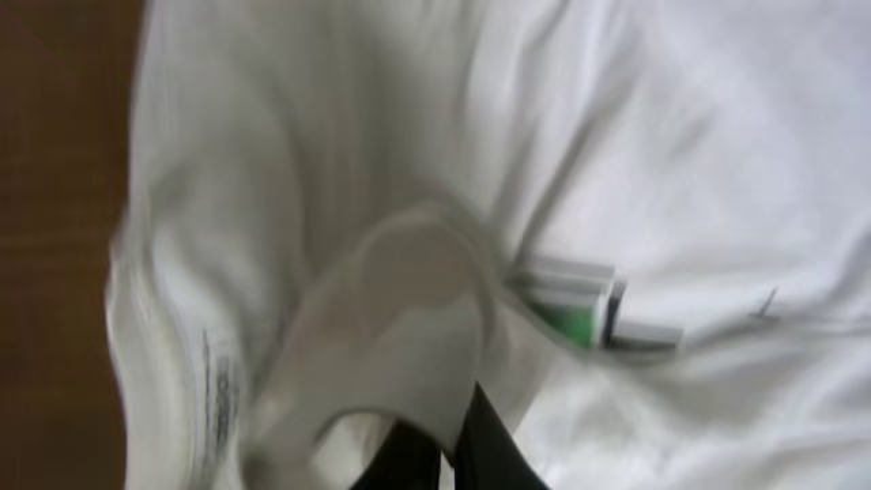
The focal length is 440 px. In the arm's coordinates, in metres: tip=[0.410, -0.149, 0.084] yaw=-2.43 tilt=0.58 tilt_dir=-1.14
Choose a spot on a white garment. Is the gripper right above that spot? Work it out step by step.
White garment: pixel (633, 129)
Where the gripper would land: (399, 350)
Gap right in the picture ~ 0.098 m
Gap up in the picture ~ 0.094 m
Picture right, in the arm's axes = (cos(yaw), sin(yaw)) = (cos(-2.43), sin(-2.43)) = (-0.757, -0.653)
Picture up, in the arm's axes = (-sin(yaw), cos(yaw)) = (0.653, -0.757)
Move = gap right * picture right + gap up * picture up = 0.098 * (-0.757, -0.653) + 0.094 * (0.653, -0.757) = (-0.013, -0.135) m
Goal = tip + move = (0.410, -0.149) + (-0.013, -0.135) = (0.397, -0.284) m
Length of the move = sqrt((-0.013)**2 + (-0.135)**2) = 0.136 m
Lined up (within 0.02 m)? 0.136 >= 0.02, so no
